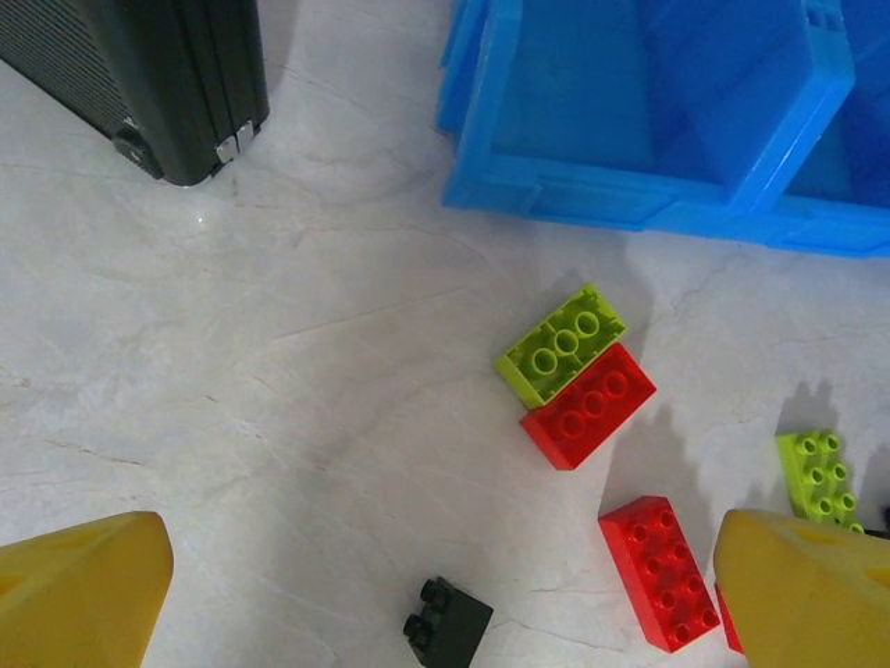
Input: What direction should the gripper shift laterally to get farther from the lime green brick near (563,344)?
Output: Left.
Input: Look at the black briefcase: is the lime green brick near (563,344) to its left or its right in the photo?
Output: Right.
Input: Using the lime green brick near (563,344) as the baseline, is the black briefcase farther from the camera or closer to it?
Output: Closer.
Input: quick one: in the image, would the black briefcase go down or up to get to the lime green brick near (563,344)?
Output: Down.
